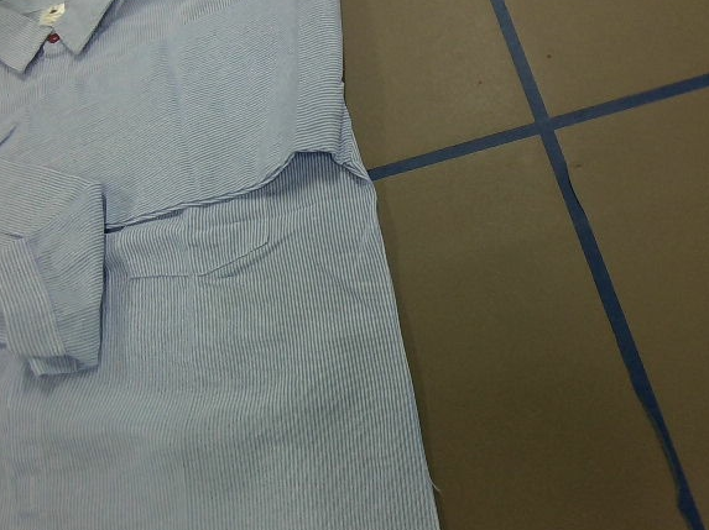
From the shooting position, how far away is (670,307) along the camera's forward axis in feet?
1.138

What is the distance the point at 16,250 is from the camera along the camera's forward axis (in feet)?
1.446

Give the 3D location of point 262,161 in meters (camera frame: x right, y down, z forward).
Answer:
(-0.071, -0.081, 0.446)

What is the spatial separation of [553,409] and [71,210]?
381 millimetres

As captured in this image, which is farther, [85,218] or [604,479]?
[85,218]

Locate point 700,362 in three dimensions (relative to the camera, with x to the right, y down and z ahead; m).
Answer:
(0.204, 0.058, 0.333)

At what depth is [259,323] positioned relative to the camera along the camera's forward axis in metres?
0.401

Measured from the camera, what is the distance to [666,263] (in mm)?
356

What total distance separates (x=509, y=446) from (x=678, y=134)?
9.42 inches

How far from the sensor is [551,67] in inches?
16.60

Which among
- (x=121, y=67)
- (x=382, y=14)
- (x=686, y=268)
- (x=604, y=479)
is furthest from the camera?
(x=121, y=67)

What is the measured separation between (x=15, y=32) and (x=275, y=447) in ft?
1.600

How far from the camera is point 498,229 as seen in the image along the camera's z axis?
0.388 m

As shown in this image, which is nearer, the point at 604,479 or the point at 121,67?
the point at 604,479

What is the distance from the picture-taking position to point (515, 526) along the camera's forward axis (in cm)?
32.6

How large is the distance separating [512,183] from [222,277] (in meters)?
0.218

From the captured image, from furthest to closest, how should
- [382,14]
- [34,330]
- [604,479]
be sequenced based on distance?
[382,14], [34,330], [604,479]

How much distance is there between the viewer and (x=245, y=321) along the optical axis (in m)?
0.404

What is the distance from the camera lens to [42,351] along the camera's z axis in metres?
0.402

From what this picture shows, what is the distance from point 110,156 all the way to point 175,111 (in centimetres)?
6.5

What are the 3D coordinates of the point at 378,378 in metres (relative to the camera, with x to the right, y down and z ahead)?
(0.015, 0.073, 0.369)

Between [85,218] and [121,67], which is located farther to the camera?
[121,67]

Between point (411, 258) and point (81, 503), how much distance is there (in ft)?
0.898
